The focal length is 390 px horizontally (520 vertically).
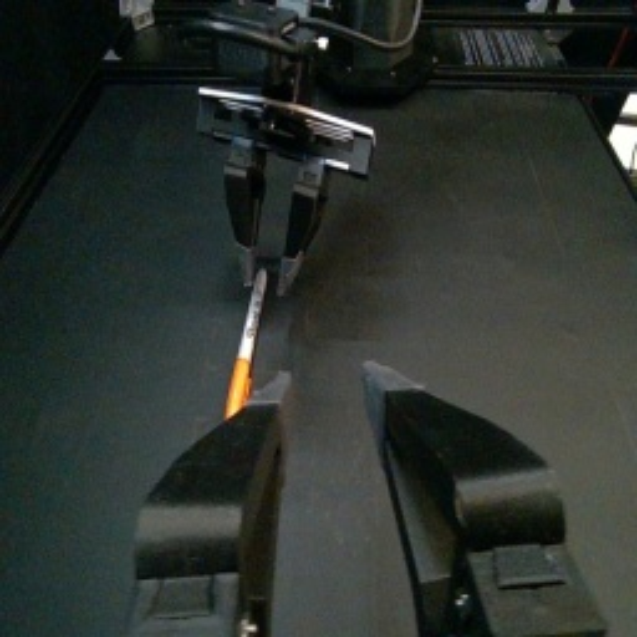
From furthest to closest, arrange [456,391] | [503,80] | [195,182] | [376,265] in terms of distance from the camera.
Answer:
[503,80] → [195,182] → [376,265] → [456,391]

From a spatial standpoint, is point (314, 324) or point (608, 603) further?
point (314, 324)

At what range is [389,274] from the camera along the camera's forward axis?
0.409m

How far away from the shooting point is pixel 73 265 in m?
0.423

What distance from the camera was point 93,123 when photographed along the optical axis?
1.823ft

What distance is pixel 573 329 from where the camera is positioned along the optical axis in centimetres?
37.3

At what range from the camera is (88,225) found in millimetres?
453

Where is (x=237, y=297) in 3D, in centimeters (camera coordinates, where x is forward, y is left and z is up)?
(39.8, 8.2, 2.0)

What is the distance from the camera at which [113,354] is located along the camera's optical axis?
367 millimetres

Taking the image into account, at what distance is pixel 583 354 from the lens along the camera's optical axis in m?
0.360

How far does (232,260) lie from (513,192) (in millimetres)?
340

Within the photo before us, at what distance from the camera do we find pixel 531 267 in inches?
16.21

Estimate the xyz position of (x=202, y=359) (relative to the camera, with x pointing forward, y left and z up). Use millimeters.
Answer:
(363, 107, -25)

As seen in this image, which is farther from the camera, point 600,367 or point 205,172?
point 205,172

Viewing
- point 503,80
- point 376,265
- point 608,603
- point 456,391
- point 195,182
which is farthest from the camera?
point 503,80

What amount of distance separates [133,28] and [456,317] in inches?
27.05

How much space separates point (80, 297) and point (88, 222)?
0.092 meters

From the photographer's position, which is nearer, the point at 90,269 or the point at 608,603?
the point at 608,603

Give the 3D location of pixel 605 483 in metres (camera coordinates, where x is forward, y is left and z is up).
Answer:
(0.302, -0.226, -0.095)

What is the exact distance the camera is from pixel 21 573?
278 mm

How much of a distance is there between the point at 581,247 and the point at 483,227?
0.104 metres

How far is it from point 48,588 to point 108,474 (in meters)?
0.067

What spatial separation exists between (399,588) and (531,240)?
319mm
